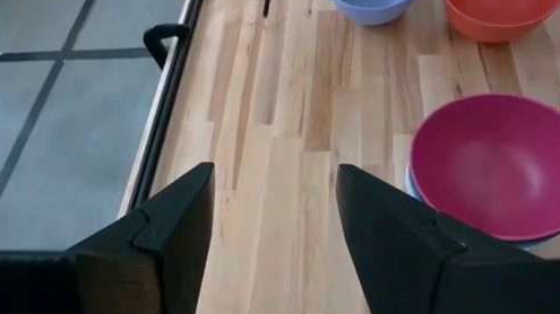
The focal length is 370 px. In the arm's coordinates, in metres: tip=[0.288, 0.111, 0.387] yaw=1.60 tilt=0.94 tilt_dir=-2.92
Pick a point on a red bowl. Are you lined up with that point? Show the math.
Red bowl: pixel (504, 159)
Going straight down, the gripper lands at: (344, 309)
Gap right in the image ~ 0.194 m
Gap up in the image ~ 0.134 m
Image right, in the arm's axes = (cos(yaw), sin(yaw)) = (cos(1.60), sin(1.60)) = (-0.029, 1.000)
Image up, in the arm's axes = (-sin(yaw), cos(yaw)) = (-1.000, -0.029)
Move = gap right * image right + gap up * image up = 0.194 * (-0.029, 1.000) + 0.134 * (-1.000, -0.029) = (-0.140, 0.190) m
New position = tip + move = (0.288, 0.111) + (-0.140, 0.190) = (0.148, 0.301) m
Length of the move = sqrt((-0.140)**2 + 0.190**2) = 0.236 m
Lined up (within 0.02 m)? 0.236 >= 0.02, so no
